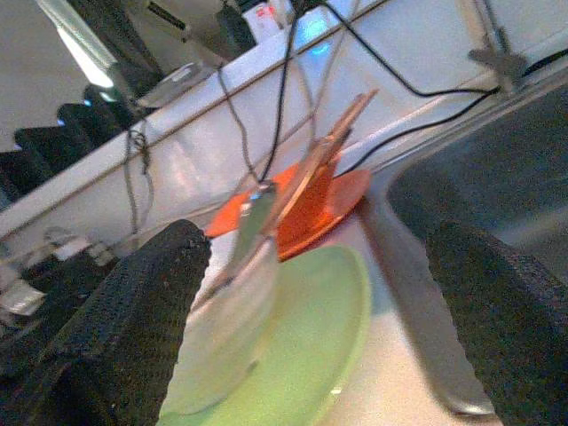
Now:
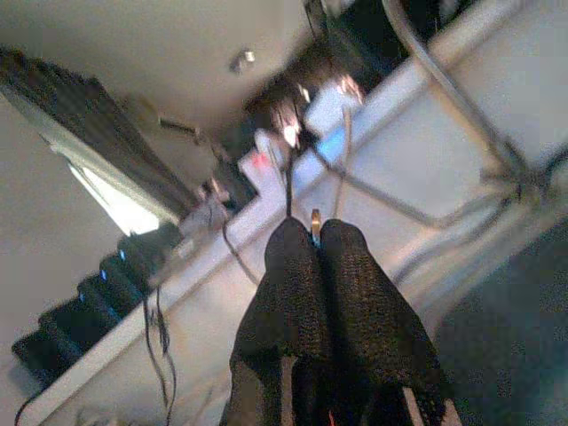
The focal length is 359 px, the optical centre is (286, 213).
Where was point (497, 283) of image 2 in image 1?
[458, 152]
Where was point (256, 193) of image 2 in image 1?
[255, 44]
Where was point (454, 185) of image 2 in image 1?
[442, 71]
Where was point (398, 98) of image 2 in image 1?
out of view
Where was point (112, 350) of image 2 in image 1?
[89, 172]
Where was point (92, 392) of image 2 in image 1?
[63, 212]
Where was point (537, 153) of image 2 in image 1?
[522, 55]
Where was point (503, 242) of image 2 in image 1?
[472, 123]
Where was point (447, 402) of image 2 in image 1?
on the gripper
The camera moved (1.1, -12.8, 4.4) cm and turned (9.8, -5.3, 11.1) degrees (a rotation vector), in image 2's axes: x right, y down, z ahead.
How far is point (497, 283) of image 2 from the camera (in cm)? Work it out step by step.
Same point in image 1: (458, 152)
Lens distortion: small
Without the rotation = (458, 152) rotated by (-9.8, 5.3, -11.1) degrees = (486, 176)
Disparity in y = 176 - 283 = -107 px
Pixels from centre = 176 - 213 = -37 px
Depth = (focal length * move down - pixels from centre * move ahead) / disparity = (359 * (-12.8) - (-37) * 4.4) / (-107) = (-4595.2 - (-162.8)) / (-107) = -4432.4 / (-107) = 41.4 cm
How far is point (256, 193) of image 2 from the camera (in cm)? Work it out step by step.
Same point in image 1: (255, 44)
Lens distortion: small
Without the rotation = (255, 44) rotated by (-9.8, 5.3, -11.1) degrees = (265, 120)
Disparity in y = 120 - 193 = -73 px
Pixels from centre = 120 - 213 = -93 px
Depth = (focal length * move down - pixels from centre * move ahead) / disparity = (359 * (-12.8) - (-93) * 4.4) / (-73) = (-4595.2 - (-409.2)) / (-73) = -4186 / (-73) = 57.3 cm
